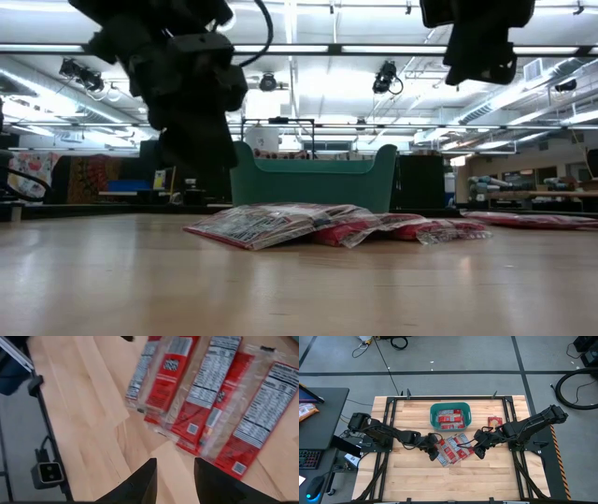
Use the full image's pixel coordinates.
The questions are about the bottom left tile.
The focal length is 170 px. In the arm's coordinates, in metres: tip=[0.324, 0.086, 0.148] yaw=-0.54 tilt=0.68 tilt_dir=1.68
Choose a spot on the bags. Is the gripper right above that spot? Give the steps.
Bags: pixel (216, 390)
Spot straight below the gripper: (216, 463)
Offset right in the image ≈ 0.010 m
Offset up in the image ≈ 0.098 m
Image right, in the arm's axes = (cos(yaw), sin(yaw)) = (cos(-0.54), sin(-0.54)) = (0.858, -0.514)
Image up, in the arm's axes = (-sin(yaw), cos(yaw)) = (0.514, 0.858)
Move = offset right * image right + offset up * image up = 0.010 * (0.858, -0.514) + 0.098 * (0.514, 0.858) = (0.059, 0.079) m
New position = tip + move = (0.324, 0.086) + (0.059, 0.079) = (0.383, 0.165) m
Distance to move = sqrt(0.059^2 + 0.079^2) = 0.099 m
Lined up (within 0.02 m)? 0.099 >= 0.02, so no
